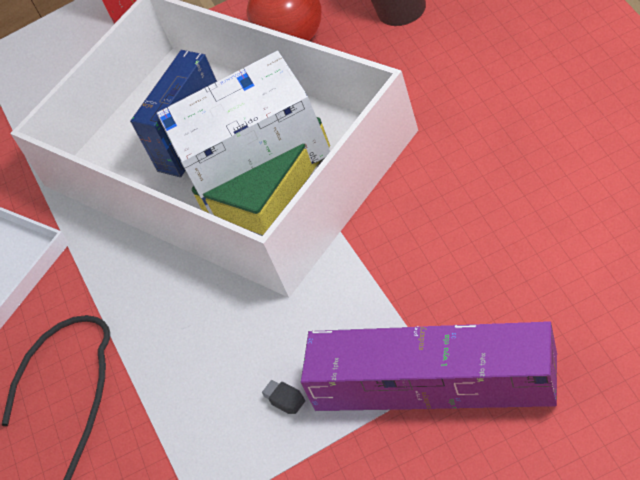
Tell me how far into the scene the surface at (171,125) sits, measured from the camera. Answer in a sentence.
I'd say 1.077 m.
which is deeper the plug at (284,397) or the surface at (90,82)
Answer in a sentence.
The surface at (90,82) lies farther out.
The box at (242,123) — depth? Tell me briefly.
Around 1.053 m.
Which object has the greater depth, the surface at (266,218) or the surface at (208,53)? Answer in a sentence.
The surface at (208,53) sits farther back.
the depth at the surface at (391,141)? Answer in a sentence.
The camera is 1.084 m from the surface at (391,141).
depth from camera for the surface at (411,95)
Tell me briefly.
About 1.145 m.
